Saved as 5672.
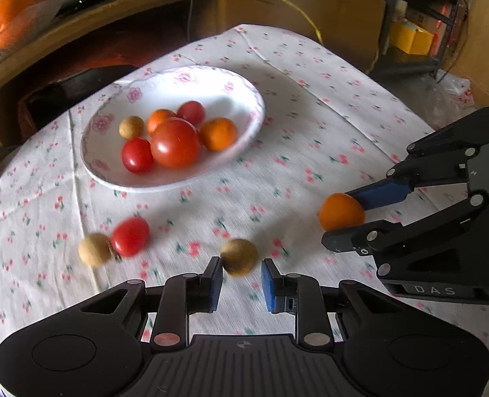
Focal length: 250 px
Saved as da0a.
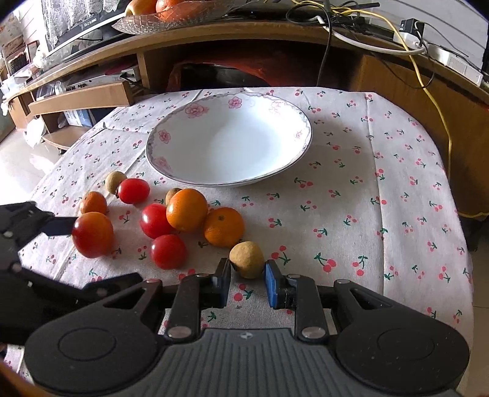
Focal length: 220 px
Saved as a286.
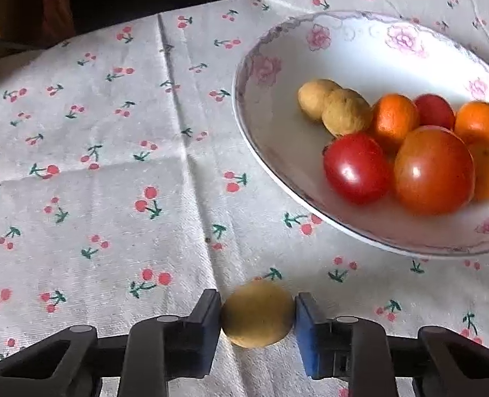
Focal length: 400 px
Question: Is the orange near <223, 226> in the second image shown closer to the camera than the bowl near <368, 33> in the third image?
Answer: Yes

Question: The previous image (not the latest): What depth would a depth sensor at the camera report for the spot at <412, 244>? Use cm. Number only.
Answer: 16.7

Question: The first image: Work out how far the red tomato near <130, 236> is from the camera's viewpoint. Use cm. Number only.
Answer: 16.9

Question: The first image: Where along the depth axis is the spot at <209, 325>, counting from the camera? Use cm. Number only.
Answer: 15.5

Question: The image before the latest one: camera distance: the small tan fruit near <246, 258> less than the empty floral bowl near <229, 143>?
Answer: Yes

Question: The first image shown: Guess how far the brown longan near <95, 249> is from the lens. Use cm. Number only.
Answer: 16.2

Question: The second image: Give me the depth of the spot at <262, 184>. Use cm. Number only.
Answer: 22.5

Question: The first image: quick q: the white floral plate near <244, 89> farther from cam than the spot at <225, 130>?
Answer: Yes

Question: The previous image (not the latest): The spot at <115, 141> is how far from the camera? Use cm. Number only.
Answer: 30.0

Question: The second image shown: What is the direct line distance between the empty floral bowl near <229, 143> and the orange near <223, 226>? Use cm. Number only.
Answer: 12.9

